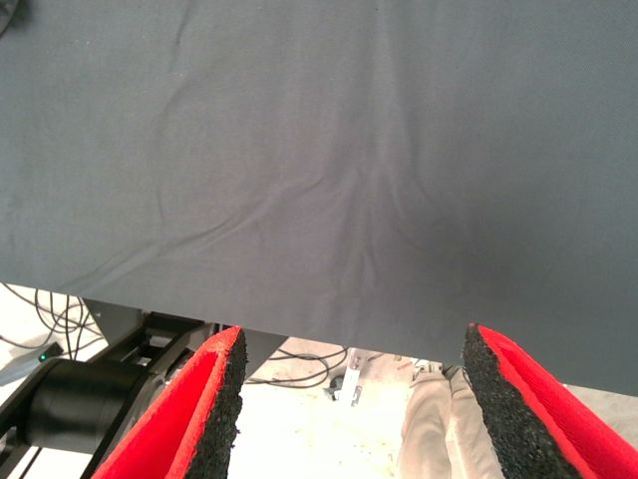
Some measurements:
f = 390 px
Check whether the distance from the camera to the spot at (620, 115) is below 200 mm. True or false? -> false
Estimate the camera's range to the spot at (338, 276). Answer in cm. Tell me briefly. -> The camera sees the spot at (338, 276) at a depth of 30.9 cm.
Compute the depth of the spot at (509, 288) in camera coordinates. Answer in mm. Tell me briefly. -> The camera is separated from the spot at (509, 288) by 309 mm.
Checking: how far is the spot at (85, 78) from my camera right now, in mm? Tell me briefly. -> From where the picture was taken, the spot at (85, 78) is about 256 mm away.
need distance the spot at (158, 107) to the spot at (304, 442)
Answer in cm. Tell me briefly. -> Measured in 3D, the distance from the spot at (158, 107) to the spot at (304, 442) is 159.4 cm.
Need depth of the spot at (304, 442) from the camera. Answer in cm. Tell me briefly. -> The spot at (304, 442) appears at a camera distance of 157.5 cm.
